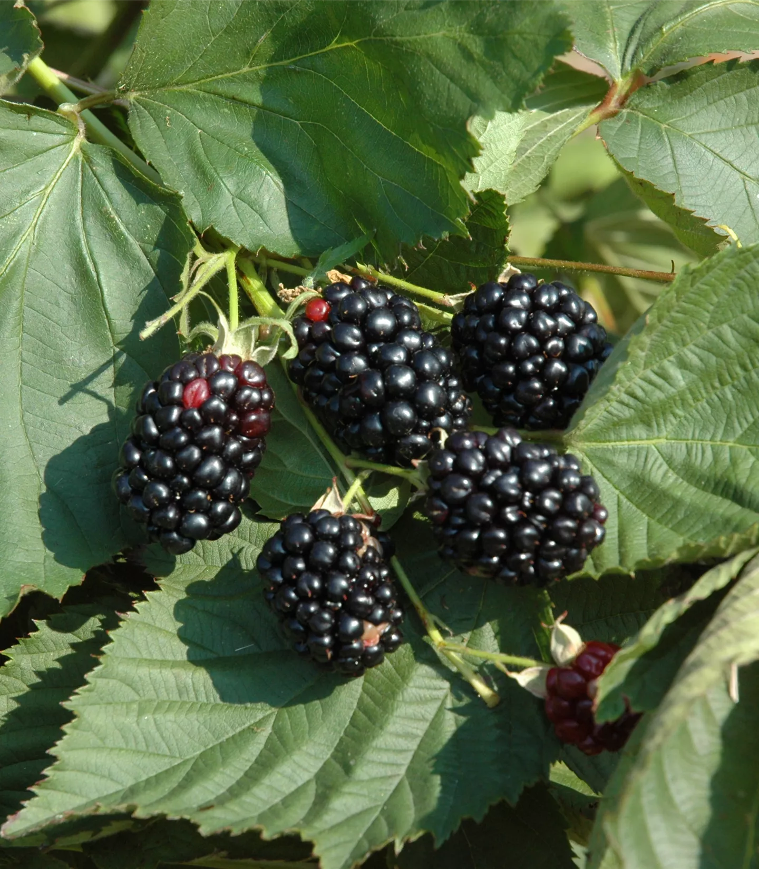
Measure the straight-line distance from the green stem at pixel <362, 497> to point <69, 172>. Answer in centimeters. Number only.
6.6
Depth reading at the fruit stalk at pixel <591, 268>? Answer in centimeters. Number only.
22.1
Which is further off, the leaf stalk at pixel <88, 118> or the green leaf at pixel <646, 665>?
leaf stalk
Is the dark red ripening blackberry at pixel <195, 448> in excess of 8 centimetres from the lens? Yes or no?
Yes
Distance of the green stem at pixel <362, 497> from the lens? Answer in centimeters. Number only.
18.7
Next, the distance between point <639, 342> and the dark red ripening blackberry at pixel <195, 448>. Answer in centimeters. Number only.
6.0
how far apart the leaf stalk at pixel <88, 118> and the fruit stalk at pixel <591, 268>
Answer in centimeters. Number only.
8.2
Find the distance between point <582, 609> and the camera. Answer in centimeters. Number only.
19.3
